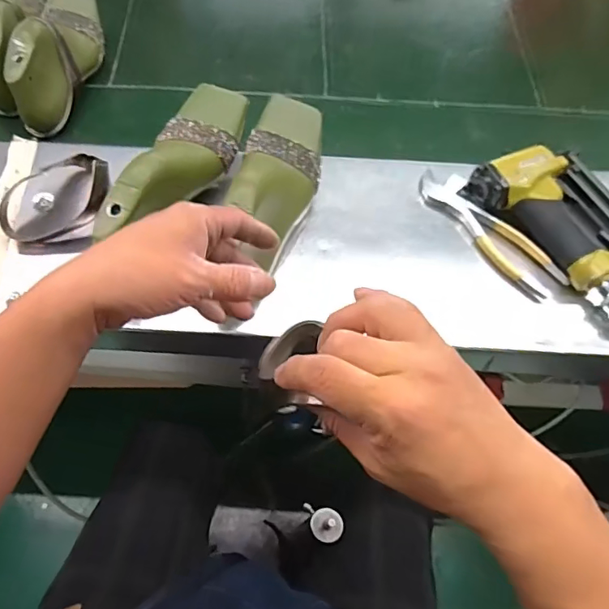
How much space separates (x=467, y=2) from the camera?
34.92 inches

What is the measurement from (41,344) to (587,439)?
3.301 ft

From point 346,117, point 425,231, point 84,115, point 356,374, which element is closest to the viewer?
point 356,374

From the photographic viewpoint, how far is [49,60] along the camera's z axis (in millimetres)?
605

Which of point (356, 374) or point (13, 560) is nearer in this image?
point (356, 374)

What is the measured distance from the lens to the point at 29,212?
53.9cm

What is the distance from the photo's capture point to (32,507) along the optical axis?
3.420 feet

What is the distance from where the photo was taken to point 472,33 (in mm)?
874

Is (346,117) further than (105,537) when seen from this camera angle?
Yes

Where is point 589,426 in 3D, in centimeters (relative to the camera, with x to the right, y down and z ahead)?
(52.4, 23.1, 98.9)

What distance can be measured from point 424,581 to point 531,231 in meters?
0.417

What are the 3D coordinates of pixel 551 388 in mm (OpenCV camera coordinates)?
(420, 147, 911)

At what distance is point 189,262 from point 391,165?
38.9 centimetres

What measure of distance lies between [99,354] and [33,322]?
64.3 cm

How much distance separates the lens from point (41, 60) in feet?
1.951

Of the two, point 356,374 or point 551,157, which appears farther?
point 551,157

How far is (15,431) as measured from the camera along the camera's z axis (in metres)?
0.293

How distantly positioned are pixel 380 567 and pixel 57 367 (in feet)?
1.512

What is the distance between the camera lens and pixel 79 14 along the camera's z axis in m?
0.683

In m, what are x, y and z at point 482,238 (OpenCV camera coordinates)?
(0.191, -0.071, 0.580)

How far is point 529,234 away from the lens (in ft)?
1.916

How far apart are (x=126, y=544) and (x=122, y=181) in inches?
15.50

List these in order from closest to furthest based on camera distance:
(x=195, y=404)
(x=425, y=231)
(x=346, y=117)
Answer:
(x=425, y=231), (x=346, y=117), (x=195, y=404)
